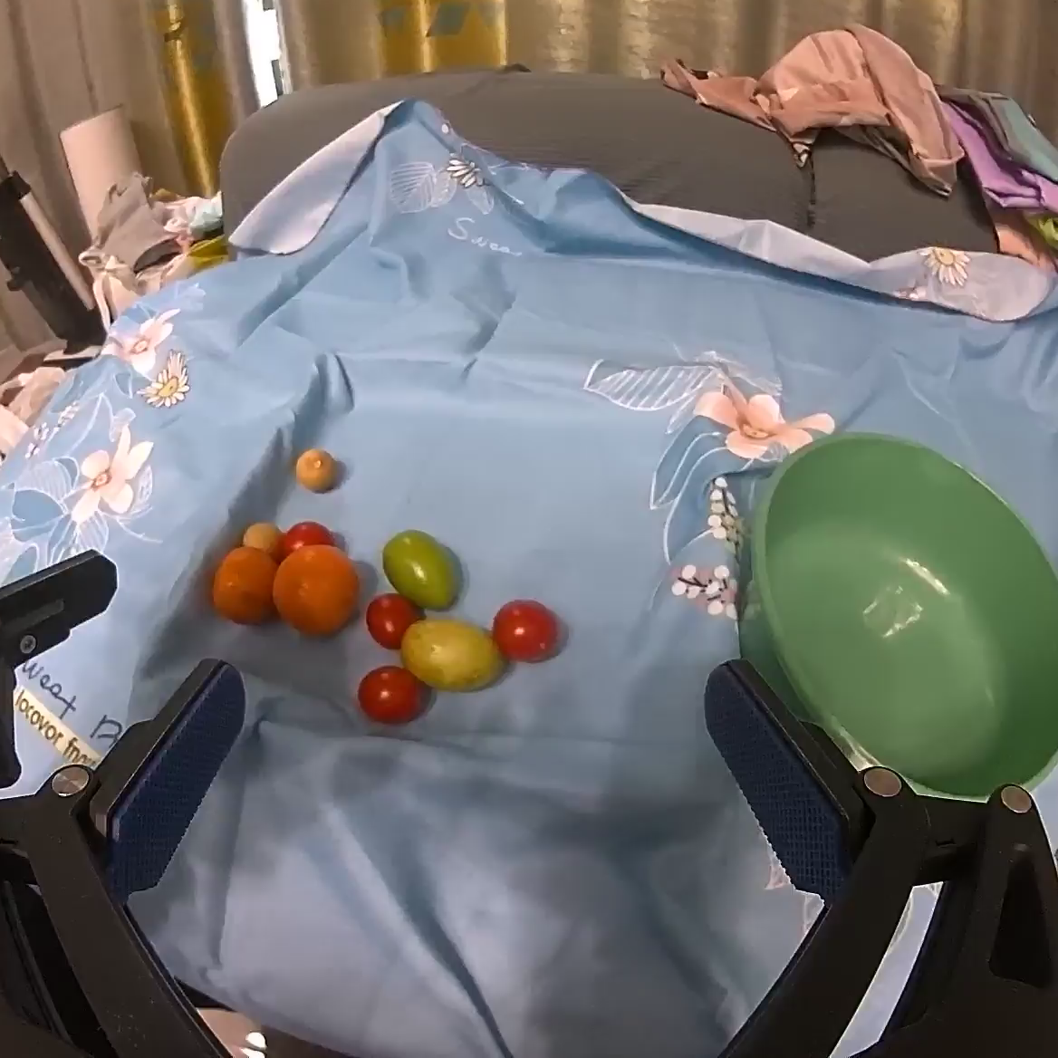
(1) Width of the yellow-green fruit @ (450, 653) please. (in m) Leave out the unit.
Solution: 0.033
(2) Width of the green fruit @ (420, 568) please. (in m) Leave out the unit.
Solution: 0.046
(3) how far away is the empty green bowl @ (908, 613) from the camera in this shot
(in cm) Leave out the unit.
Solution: 24.9
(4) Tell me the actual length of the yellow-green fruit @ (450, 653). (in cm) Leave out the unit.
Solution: 4.7
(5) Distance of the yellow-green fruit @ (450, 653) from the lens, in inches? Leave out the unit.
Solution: 9.4
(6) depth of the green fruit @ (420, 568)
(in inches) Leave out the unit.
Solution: 10.9
